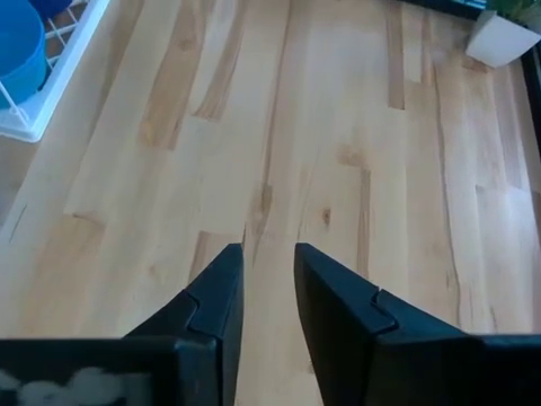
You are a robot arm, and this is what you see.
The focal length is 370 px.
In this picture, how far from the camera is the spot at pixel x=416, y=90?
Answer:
About 493 mm.
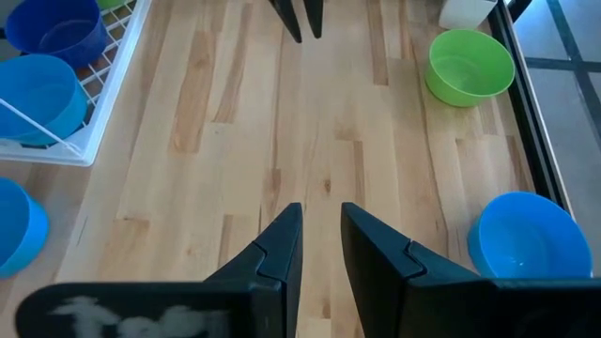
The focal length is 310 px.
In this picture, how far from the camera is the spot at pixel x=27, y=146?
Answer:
About 393 mm.
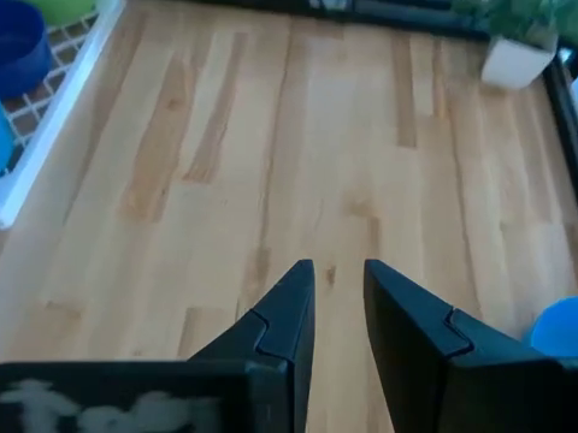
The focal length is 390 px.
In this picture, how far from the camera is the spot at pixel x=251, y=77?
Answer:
About 484 mm.
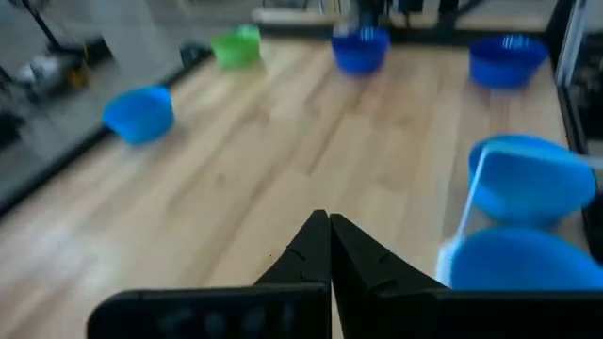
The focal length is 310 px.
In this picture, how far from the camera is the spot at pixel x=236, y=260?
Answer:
About 352 mm.
